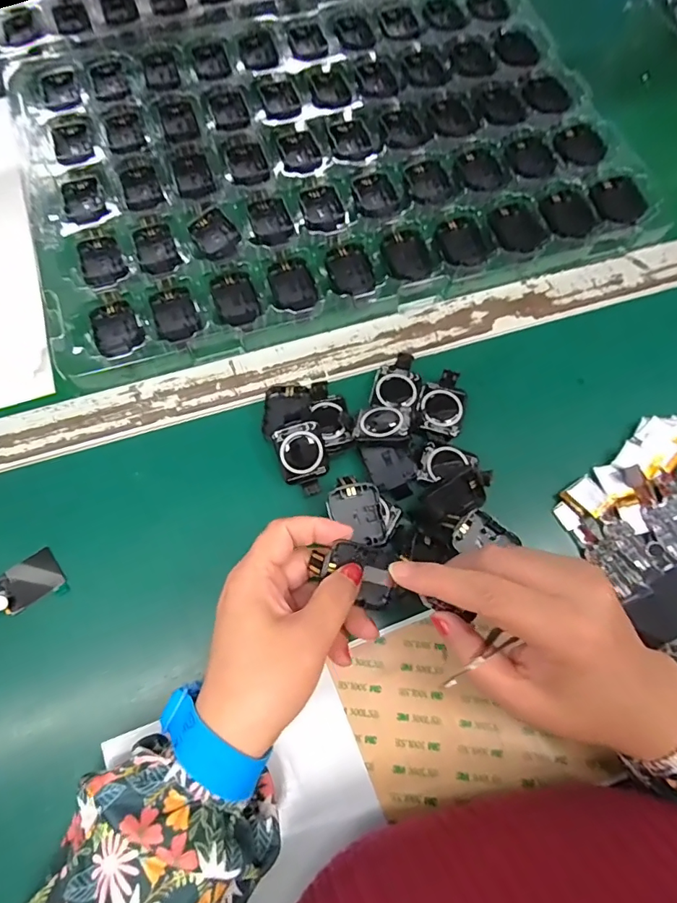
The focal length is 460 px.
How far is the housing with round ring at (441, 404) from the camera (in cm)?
33.1
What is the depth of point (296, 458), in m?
0.307
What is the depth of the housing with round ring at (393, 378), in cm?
33.3
